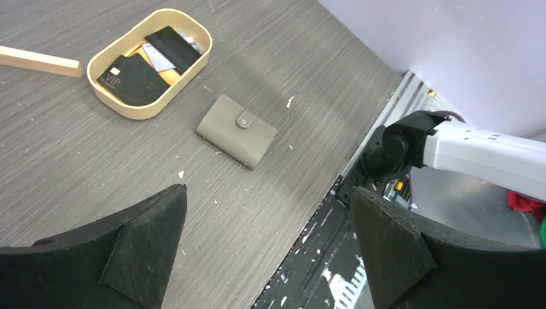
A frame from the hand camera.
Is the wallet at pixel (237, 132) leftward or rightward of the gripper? left
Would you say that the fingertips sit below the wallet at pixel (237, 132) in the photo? yes
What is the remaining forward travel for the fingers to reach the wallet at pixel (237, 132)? 8.4 inches
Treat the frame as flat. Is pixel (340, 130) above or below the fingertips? above
